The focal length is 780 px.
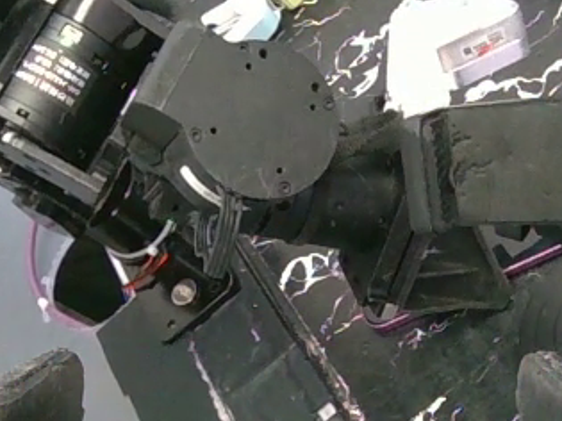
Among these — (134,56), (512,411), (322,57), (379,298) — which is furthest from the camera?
(322,57)

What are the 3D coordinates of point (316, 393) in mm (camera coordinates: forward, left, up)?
(466, -22, -112)

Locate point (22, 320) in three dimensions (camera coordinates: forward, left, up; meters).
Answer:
(0.630, 0.206, -0.089)

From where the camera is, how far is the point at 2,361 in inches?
24.35

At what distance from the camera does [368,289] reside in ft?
1.205

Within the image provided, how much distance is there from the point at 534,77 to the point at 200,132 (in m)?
0.302

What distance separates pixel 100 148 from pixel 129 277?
26.2 centimetres

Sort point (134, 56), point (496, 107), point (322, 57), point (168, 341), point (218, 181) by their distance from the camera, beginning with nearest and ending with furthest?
point (496, 107) → point (218, 181) → point (134, 56) → point (168, 341) → point (322, 57)

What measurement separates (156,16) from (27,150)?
0.078 m

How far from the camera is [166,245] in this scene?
57.3 centimetres

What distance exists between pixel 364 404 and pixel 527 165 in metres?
0.262

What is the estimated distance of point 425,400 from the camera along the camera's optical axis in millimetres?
428

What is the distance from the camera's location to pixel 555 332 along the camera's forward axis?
0.389 meters

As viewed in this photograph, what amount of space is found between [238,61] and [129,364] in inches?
13.11

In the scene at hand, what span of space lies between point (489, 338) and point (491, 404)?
3.8cm

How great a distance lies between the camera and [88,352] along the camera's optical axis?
576 mm

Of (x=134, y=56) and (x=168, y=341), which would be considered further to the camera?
(x=168, y=341)

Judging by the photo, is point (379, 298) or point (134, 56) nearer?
point (134, 56)

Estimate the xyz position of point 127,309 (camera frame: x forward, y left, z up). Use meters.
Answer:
(0.576, 0.112, -0.074)

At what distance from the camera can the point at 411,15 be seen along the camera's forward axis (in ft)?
1.114

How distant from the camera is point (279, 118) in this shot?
0.903 ft

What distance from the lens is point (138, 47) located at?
329 millimetres

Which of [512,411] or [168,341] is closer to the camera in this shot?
[512,411]
